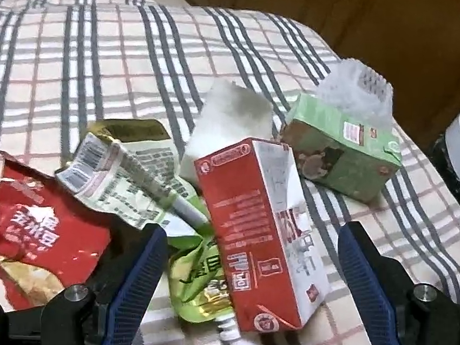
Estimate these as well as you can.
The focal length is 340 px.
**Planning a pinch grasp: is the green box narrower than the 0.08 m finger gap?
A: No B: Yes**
B

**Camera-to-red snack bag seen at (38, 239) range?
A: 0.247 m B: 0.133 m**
B

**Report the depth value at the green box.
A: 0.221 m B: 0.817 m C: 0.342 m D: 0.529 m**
A

